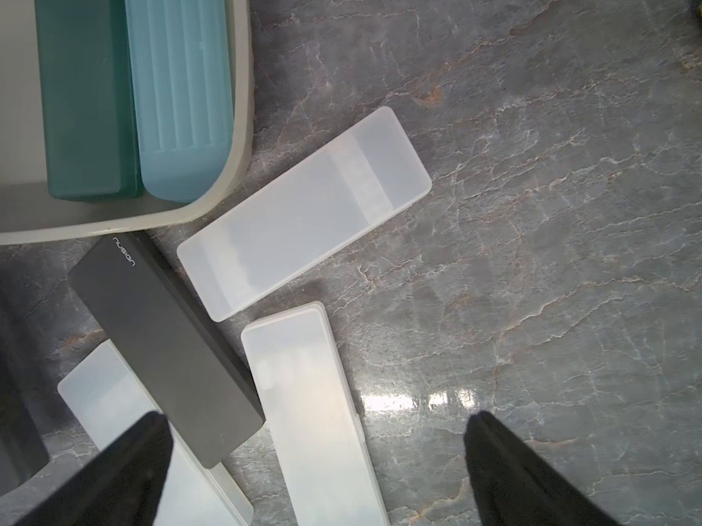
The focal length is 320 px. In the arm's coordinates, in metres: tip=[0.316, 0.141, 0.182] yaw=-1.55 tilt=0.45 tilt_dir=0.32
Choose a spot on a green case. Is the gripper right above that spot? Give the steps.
Green case: pixel (81, 23)
Spot straight below the gripper: (343, 310)
Gap right in the picture ≈ -0.204 m
Gap up in the picture ≈ 0.209 m
Picture right, in the arm's axes = (cos(yaw), sin(yaw)) = (cos(-1.55), sin(-1.55)) = (0.021, -1.000)
Picture up, in the arm's axes = (-sin(yaw), cos(yaw)) = (1.000, 0.021)
Move = gap right · picture right + gap up · picture up = -0.204 · (0.021, -1.000) + 0.209 · (1.000, 0.021) = (0.205, 0.208) m
Target = tip + move = (0.316, 0.141) + (0.205, 0.208) = (0.521, 0.349) m
Distance to move = √(0.205² + 0.208²) = 0.292 m
Lined up (within 0.02 m)? 0.292 ≥ 0.02, so no
